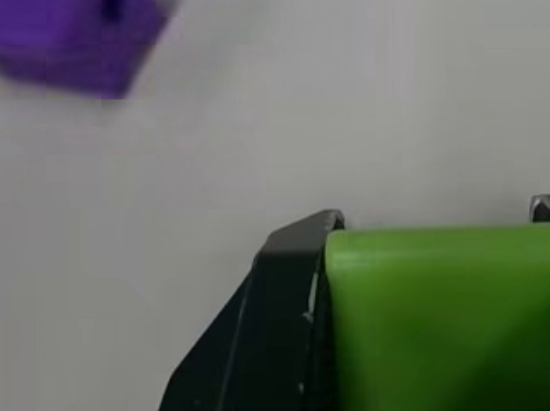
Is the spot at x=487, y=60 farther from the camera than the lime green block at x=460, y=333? yep
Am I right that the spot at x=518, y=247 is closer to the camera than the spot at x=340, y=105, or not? yep
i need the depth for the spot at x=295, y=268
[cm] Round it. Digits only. 7
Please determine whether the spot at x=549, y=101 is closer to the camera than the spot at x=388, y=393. nope
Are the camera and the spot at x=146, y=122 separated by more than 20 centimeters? nope
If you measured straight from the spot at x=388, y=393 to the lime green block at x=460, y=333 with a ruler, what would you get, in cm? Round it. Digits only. 1
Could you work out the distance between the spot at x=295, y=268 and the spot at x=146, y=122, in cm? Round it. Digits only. 7
